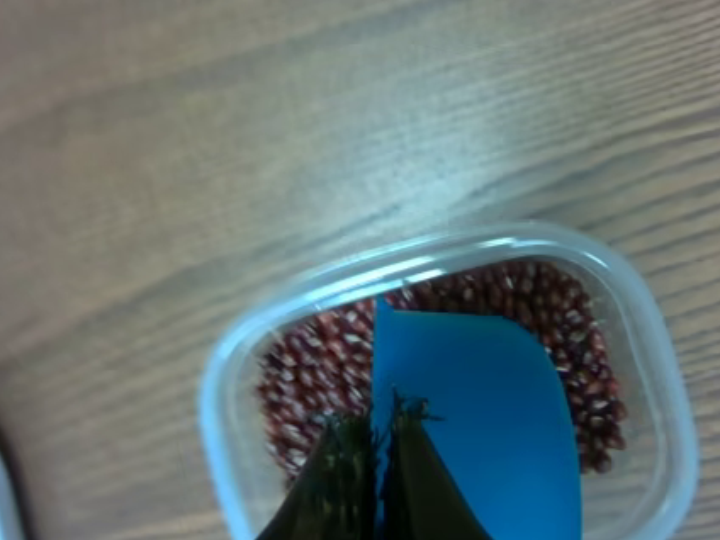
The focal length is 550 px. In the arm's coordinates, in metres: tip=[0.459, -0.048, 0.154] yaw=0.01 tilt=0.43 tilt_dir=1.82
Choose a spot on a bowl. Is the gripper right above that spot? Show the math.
Bowl: at (415, 260)
Going straight down, the gripper lands at: (429, 310)
Error right in the image ≈ -0.002 m
Error up in the image ≈ 0.026 m
Image right, in the arm's axes = (cos(yaw), sin(yaw)) = (cos(0.01), sin(0.01)) = (1.000, 0.010)
Image up, in the arm's axes = (-sin(yaw), cos(yaw)) = (-0.010, 1.000)
Move = error right · image right + error up · image up = -0.002 · (1.000, 0.010) + 0.026 · (-0.010, 1.000) = (-0.002, 0.026) m
New position = tip + move = (0.459, -0.048) + (-0.002, 0.026) = (0.457, -0.022) m
Distance to move = √((-0.002)² + 0.026²) = 0.026 m
Lined up (within 0.02 m)? 0.026 ≥ 0.02, so no
